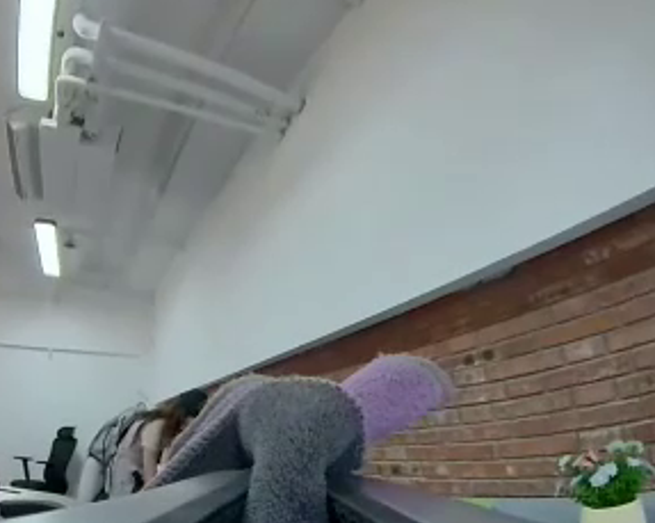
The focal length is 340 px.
am i right that the spot at pixel (x=462, y=492) is further from camera than the spot at pixel (x=186, y=129)
Yes or no?
No

So how far away from us is the spot at pixel (x=42, y=250) in this picture? Use meters. Just the number.
2.93

What's the z-distance of the spot at pixel (x=174, y=387) from the camera? Use meters. Just the number.
3.33

I'd like the distance from the camera to the spot at pixel (x=190, y=60). Use meters. Just the number.
1.67

Q: distance between the spot at pixel (x=190, y=60) and the spot at pixel (x=186, y=129)? Use meters. Just the number.
0.82

does the spot at pixel (x=229, y=99) sit further than 0.9 meters away from the lens
Yes or no?
Yes

Less than 3 meters between the lens and the spot at pixel (x=26, y=76)? Yes or no?
Yes

